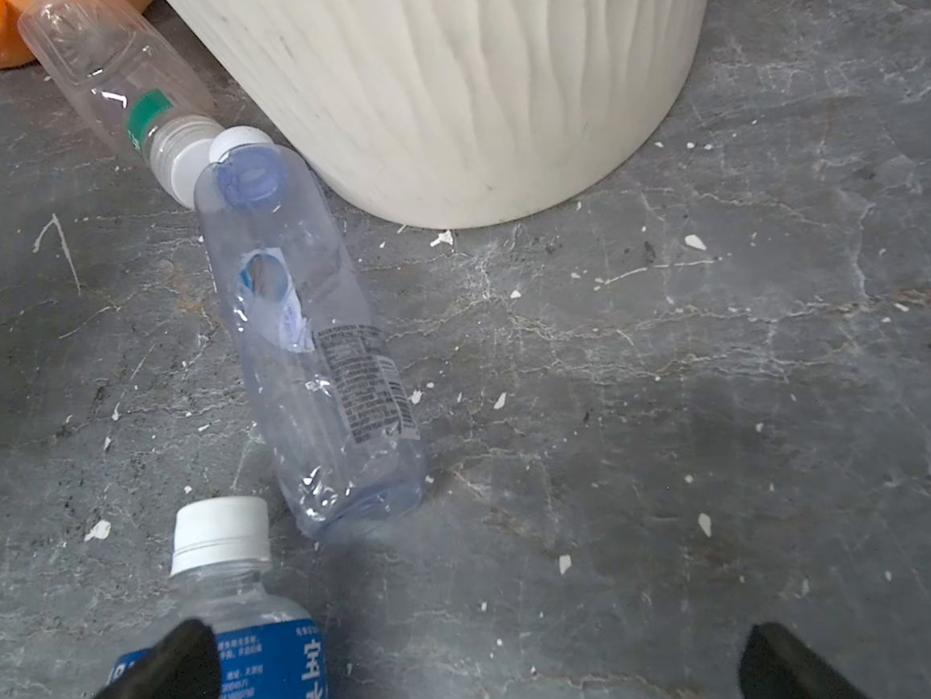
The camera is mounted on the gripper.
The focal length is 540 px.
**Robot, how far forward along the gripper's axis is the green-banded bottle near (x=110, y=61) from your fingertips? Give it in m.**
0.250 m

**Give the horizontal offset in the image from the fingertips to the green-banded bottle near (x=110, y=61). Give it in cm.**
Left: 18.8 cm

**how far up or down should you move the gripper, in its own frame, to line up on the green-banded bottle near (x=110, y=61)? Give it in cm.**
Up: 7.9 cm

